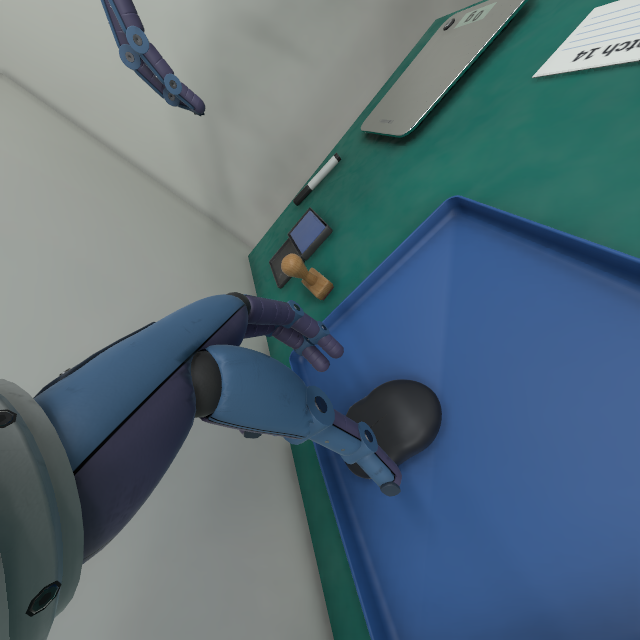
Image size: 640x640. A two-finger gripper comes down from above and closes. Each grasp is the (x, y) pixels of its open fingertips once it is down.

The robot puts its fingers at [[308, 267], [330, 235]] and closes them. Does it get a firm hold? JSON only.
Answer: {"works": false, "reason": "finger_hits_object"}

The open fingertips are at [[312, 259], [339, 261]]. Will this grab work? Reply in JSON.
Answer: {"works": false, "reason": "finger_hits_object"}

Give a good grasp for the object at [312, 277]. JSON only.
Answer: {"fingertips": [[289, 285], [311, 256]]}

